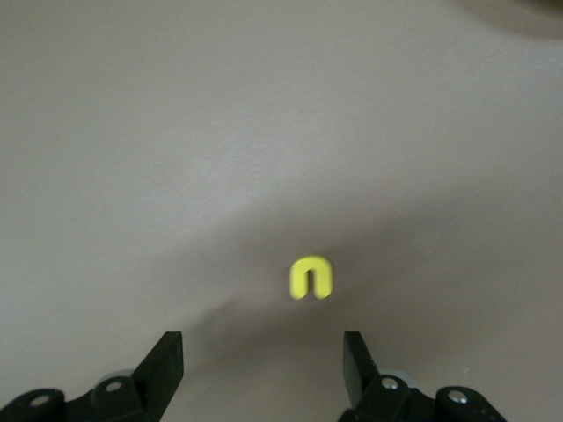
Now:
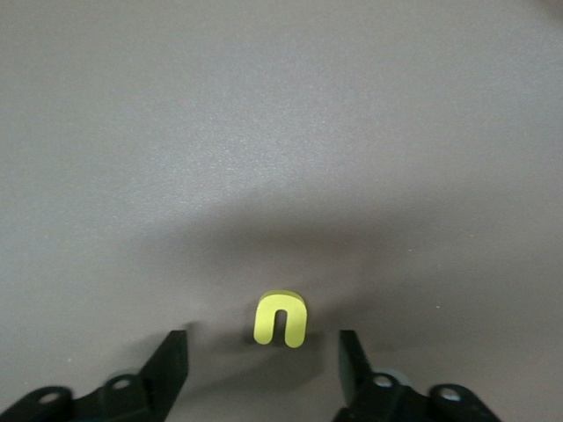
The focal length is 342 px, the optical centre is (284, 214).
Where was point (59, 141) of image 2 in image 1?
[124, 165]
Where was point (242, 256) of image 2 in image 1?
[274, 233]
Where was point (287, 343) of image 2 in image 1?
[316, 296]
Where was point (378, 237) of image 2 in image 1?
[375, 205]
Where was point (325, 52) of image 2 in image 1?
[315, 71]
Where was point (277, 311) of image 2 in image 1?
[308, 271]
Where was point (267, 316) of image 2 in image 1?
[300, 276]
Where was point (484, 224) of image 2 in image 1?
[454, 184]
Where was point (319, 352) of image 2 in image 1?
[343, 299]
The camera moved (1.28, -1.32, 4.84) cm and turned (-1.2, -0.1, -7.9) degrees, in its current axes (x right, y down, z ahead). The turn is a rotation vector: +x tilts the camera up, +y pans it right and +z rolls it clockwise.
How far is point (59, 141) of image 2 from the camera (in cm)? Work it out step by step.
Match in image 1: (124, 165)
Lens distortion: small
With the camera's turn undone = (124, 165) rotated by (1.2, 0.1, 7.9) degrees = (133, 136)
Parallax in x = 133 - 59 = 74 px
Pixels from centre = 133 - 284 = -151 px
Depth = (focal length * move right - pixels from centre * move ahead) / parallax = (342 * 1.28 - (-151) * 4.84) / 74 = (437.76 - (-730.84)) / 74 = 1168.6 / 74 = 15.8 cm
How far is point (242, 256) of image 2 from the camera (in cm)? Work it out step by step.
Match in image 1: (274, 233)
Lens distortion: small
With the camera's turn undone = (274, 233) rotated by (1.2, 0.1, 7.9) degrees = (273, 224)
Parallax in y = 224 - 256 = -32 px
Pixels from centre = 224 - 214 = 10 px
Depth = (focal length * move down - pixels from centre * move ahead) / parallax = (342 * (-1.32) - 10 * 4.84) / (-32) = (-451.44 - 48.4) / (-32) = -499.84 / (-32) = 15.6 cm
